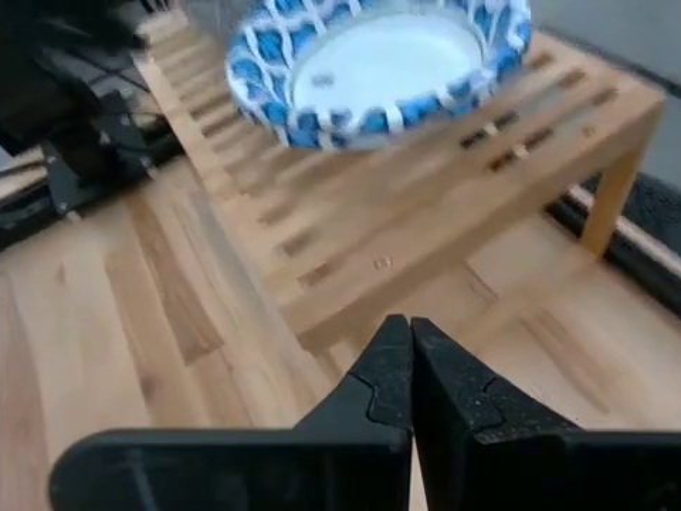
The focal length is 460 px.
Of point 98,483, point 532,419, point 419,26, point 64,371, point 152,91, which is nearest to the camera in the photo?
point 98,483

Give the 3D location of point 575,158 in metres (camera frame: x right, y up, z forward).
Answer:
(0.132, 0.055, 0.253)

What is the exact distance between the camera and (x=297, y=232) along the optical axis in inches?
10.48

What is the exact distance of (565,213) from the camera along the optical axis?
41.8 cm

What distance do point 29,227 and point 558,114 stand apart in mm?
599

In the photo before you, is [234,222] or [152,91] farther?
[152,91]

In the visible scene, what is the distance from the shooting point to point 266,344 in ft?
1.40

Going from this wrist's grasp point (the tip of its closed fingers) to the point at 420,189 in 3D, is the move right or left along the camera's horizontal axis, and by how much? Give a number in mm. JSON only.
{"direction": "right", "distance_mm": 29}

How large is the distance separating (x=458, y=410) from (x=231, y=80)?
10.01 inches

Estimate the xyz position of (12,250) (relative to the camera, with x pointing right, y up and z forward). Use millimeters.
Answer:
(-397, 6, 580)

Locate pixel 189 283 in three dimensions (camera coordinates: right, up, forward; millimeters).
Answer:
(-156, -29, 490)

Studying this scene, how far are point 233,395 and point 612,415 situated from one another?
302 mm

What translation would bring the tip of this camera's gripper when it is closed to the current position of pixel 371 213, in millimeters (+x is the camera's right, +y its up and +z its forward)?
(1, 43, 153)

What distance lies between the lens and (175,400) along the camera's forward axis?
41.4cm

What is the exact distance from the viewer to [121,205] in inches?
23.07

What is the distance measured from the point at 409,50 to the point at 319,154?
10.0 centimetres

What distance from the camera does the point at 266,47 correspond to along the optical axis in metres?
0.31

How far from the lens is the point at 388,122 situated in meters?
0.23

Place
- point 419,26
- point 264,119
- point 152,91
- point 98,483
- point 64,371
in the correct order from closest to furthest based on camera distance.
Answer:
point 98,483, point 264,119, point 419,26, point 152,91, point 64,371

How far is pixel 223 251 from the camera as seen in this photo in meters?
0.51

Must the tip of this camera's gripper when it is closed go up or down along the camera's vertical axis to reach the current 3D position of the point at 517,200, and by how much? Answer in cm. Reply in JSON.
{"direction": "up", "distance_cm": 4.9}

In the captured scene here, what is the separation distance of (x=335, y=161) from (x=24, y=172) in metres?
0.56

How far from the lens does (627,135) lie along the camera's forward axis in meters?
0.27

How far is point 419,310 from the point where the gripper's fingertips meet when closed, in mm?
311

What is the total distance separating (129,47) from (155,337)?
0.30 meters

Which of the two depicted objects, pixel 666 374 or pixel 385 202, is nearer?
pixel 385 202

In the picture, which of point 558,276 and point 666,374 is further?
point 558,276
